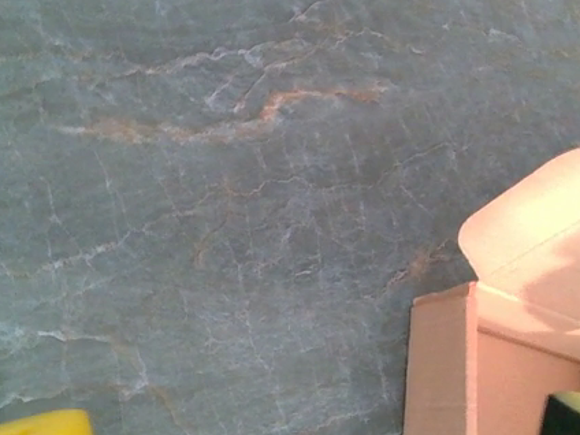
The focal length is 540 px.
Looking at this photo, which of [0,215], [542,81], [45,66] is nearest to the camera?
[0,215]

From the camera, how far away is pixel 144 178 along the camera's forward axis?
0.734ft

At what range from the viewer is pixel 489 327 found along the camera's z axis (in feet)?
0.956

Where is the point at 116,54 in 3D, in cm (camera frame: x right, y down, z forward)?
(-7.4, -7.0, 23.4)

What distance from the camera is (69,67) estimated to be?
0.221m

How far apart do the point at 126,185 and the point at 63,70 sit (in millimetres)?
53

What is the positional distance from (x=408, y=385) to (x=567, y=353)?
0.128 metres

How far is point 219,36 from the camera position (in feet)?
0.866

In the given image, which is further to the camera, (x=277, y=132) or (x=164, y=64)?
(x=277, y=132)

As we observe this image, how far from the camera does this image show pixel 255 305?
233 mm

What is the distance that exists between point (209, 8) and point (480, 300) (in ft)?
0.647

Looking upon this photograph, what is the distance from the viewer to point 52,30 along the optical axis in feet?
0.728

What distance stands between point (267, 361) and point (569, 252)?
0.139m

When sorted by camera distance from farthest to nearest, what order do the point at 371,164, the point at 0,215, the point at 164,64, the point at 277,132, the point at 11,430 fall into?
the point at 371,164
the point at 277,132
the point at 164,64
the point at 0,215
the point at 11,430

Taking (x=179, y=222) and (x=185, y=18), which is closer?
(x=179, y=222)

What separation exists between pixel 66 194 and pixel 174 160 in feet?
0.154

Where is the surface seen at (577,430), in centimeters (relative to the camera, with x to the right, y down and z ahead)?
(4.5, 3.3, 8.2)

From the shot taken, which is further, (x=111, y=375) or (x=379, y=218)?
(x=379, y=218)

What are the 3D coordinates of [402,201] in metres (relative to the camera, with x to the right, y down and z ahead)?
(0.063, -0.009, 0.296)

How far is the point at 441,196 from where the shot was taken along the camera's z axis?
313mm

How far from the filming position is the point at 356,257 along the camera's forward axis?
26.9cm

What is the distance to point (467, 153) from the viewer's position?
337mm

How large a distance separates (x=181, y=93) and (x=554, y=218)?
0.167m
